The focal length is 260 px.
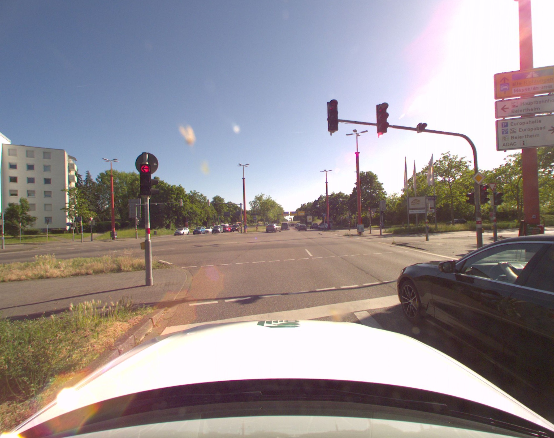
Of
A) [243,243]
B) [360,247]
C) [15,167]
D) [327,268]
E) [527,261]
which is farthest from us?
[15,167]

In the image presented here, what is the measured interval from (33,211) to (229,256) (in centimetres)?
6402

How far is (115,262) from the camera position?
9.63 meters

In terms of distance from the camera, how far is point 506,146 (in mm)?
9743

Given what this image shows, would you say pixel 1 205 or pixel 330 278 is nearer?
pixel 330 278

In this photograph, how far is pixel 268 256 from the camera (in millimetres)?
12635

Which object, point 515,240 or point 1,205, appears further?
point 1,205

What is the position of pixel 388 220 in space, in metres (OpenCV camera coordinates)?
(28.24, 0.46, 65.71)

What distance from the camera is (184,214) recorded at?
73013 mm

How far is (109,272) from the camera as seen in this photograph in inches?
354

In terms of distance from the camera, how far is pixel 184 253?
14309 mm

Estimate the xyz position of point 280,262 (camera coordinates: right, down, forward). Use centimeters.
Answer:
(12, 176, 1057)

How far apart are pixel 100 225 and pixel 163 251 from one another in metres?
52.0

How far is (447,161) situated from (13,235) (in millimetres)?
70254

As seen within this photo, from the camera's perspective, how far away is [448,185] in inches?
1494

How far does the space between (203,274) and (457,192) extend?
41.5 metres

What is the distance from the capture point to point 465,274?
9.43ft

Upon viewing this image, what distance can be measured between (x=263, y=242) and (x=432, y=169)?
2638 cm

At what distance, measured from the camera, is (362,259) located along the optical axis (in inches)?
433

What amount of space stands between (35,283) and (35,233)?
193 ft

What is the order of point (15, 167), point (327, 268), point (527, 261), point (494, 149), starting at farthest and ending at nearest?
1. point (15, 167)
2. point (494, 149)
3. point (327, 268)
4. point (527, 261)

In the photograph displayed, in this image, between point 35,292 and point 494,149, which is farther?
point 494,149

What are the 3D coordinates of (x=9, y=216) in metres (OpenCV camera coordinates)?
(-44.78, -0.35, 42.76)
